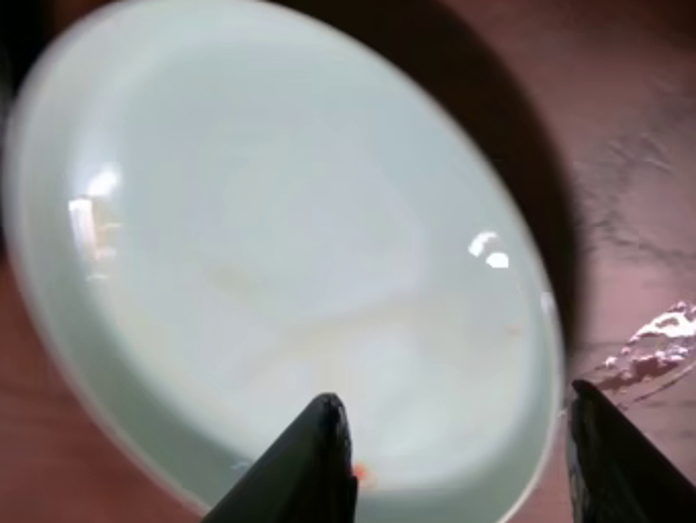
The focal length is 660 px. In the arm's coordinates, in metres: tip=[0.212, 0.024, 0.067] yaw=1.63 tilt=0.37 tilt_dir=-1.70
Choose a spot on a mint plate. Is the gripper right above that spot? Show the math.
Mint plate: at (270, 252)
Going straight down, the gripper lands at: (554, 234)
Offset right in the picture ≈ -0.083 m
Offset up in the picture ≈ -0.019 m
Picture right, in the arm's axes = (cos(yaw), sin(yaw)) = (cos(1.63), sin(1.63)) = (-0.059, 0.998)
Picture up, in the arm's axes = (-sin(yaw), cos(yaw)) = (-0.998, -0.059)
Move = offset right × picture right + offset up × picture up = -0.083 × (-0.059, 0.998) + (-0.019) × (-0.998, -0.059) = (0.024, -0.082) m
New position = tip + move = (0.212, 0.024) + (0.024, -0.082) = (0.236, -0.058) m
Distance to move = √(0.024² + (-0.082)²) = 0.085 m
Lined up (within 0.02 m)? 0.085 ≥ 0.02, so no
